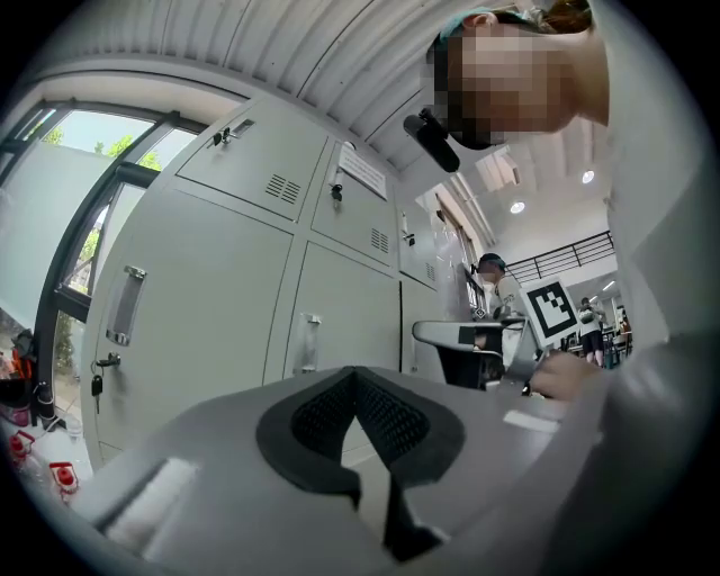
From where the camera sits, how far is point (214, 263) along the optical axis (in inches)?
8.38

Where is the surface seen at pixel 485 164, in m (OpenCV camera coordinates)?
(3.457, -3.258, 3.349)

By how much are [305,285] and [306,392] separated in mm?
246

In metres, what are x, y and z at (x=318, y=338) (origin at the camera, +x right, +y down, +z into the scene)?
(-0.069, 0.095, 0.293)

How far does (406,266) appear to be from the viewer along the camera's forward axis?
1.756ft

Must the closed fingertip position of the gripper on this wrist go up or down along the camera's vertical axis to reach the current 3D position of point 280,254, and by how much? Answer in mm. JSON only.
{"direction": "up", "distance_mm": 108}

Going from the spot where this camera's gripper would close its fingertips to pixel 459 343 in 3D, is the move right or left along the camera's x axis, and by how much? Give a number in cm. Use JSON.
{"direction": "right", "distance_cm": 10.3}

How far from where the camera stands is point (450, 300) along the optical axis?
74.9 cm

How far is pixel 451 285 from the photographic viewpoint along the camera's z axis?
0.811m

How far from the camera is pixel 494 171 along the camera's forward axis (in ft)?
11.417

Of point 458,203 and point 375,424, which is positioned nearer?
point 375,424

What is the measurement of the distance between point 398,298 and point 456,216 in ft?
18.952

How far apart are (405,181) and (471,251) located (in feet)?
18.844

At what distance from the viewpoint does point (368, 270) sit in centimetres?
41.8

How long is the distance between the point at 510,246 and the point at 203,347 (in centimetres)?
792.5

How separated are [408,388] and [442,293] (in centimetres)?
71.2

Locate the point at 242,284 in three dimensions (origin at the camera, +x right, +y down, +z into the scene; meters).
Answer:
(-0.179, -0.002, 0.235)

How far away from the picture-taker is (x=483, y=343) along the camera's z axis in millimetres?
151

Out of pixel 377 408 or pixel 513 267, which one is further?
pixel 513 267

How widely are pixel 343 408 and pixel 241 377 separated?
0.202m

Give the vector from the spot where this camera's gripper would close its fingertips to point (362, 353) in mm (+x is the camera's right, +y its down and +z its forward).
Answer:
(4, 92, 234)

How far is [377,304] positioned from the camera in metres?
0.408

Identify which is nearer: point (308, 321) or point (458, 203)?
point (308, 321)

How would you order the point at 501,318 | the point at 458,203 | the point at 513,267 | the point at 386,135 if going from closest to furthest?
the point at 501,318, the point at 386,135, the point at 458,203, the point at 513,267

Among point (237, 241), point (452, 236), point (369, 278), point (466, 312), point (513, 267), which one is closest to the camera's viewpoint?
point (237, 241)

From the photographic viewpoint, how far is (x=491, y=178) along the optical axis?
368.4 centimetres

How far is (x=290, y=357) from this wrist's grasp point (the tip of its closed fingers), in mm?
195
